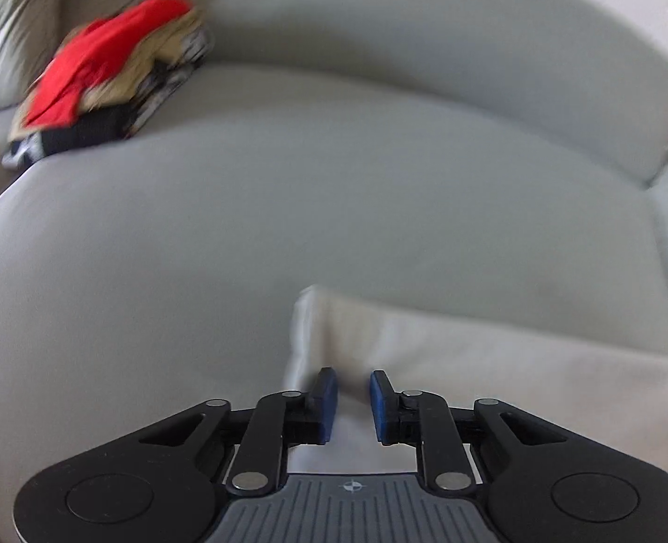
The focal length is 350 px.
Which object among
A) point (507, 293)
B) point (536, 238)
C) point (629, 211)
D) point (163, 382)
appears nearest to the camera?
point (163, 382)

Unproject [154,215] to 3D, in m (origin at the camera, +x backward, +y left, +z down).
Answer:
(-0.239, 0.140, -0.045)

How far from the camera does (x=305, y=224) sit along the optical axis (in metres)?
0.243

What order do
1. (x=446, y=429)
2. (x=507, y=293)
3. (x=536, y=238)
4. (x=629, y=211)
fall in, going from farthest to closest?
(x=629, y=211) → (x=536, y=238) → (x=507, y=293) → (x=446, y=429)

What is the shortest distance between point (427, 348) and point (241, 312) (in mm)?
108

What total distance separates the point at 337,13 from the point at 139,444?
493mm

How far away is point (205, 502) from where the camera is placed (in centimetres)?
4.8

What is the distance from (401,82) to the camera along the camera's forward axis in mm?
398

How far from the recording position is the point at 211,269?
0.214m

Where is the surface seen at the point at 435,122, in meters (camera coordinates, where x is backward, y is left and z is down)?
(-0.361, -0.115, -0.176)

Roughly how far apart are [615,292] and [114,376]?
15.65 inches

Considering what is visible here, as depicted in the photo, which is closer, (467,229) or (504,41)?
(467,229)

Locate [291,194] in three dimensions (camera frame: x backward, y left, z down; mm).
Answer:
(-261, 33, -60)

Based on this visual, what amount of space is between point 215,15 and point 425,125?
1.199 feet

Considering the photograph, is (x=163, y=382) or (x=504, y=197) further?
(x=504, y=197)

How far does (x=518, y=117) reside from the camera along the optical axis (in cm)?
37.9

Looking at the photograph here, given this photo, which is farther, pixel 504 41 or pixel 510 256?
pixel 504 41

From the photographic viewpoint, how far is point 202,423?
79mm

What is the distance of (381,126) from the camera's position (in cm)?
33.8

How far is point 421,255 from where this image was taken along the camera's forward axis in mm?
235

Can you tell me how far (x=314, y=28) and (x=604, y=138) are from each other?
1.422ft

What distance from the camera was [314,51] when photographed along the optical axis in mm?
398

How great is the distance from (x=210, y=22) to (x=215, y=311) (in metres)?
0.466
